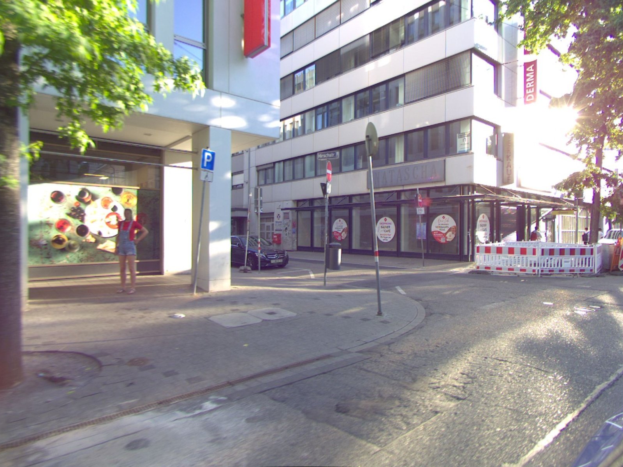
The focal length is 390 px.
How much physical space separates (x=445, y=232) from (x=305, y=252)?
32.0 feet

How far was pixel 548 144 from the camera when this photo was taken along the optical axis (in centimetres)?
2442

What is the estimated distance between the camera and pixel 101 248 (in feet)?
35.7

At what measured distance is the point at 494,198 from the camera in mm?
17967

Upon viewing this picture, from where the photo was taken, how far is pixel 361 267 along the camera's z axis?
15901 millimetres

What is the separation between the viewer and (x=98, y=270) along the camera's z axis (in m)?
10.8

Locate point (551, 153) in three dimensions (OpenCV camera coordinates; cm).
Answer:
(1513, -488, 2448)

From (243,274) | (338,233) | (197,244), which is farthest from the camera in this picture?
(338,233)

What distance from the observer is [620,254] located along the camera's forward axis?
1552cm

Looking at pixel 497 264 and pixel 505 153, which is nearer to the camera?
pixel 497 264

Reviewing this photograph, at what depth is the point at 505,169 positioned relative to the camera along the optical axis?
19.8 meters

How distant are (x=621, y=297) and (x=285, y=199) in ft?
73.3

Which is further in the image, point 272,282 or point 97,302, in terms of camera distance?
point 272,282

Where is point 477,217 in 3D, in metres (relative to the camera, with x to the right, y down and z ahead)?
(8.02, -0.74, 18.75)

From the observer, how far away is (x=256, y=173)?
106 feet

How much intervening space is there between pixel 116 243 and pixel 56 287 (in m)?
1.96

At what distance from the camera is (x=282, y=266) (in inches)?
671

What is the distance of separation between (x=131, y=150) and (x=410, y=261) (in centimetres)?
1316

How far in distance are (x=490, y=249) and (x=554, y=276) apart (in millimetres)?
2278

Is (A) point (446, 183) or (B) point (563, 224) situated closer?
(A) point (446, 183)

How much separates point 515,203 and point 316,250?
12494 mm

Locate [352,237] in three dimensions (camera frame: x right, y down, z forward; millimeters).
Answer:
(2617, 221, 24565)

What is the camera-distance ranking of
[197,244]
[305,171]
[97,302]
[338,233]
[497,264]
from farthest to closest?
[305,171] > [338,233] > [497,264] > [197,244] > [97,302]
